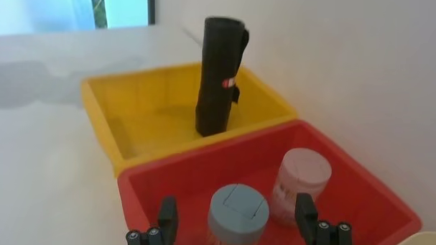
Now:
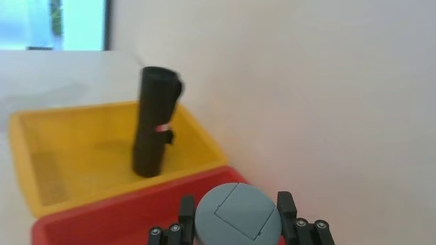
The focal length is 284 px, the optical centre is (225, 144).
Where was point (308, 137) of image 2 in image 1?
[391, 78]
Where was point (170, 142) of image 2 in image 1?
[235, 100]
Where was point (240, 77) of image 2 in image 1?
[303, 25]
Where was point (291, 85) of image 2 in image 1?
[369, 22]
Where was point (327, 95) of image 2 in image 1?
[417, 23]
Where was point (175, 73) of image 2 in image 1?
[240, 22]
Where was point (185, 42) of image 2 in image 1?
[237, 0]
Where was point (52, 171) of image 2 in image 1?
[122, 135]
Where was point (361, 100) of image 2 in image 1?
out of view
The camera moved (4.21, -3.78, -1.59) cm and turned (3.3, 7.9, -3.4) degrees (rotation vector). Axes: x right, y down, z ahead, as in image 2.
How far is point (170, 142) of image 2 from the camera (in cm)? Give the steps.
Match in image 1: (235, 100)
Lens distortion: small
With the camera's turn undone = (235, 100) rotated by (-3.3, -7.9, 3.4) degrees = (198, 116)
Shift in x = 198 − 170 = 28 px
Pixels from centre = 198 − 225 = -27 px
Depth = (focal length × move right − pixels from centre × move ahead) / shift = (284 × 4.21 − (-27) × (-1.59)) / 28 = (1195.64 − 42.93) / 28 = 1152.71 / 28 = 41.2 cm
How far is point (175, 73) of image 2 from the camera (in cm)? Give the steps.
Match in image 1: (240, 22)
Lens distortion: small
With the camera's turn undone = (240, 22) rotated by (-3.3, -7.9, 3.4) degrees = (207, 41)
Shift in x = 207 − 175 = 32 px
Pixels from centre = 207 − 225 = -18 px
Depth = (focal length × move right − pixels from centre × move ahead) / shift = (284 × 4.21 − (-18) × (-1.59)) / 32 = (1195.64 − 28.62) / 32 = 1167.02 / 32 = 36.5 cm
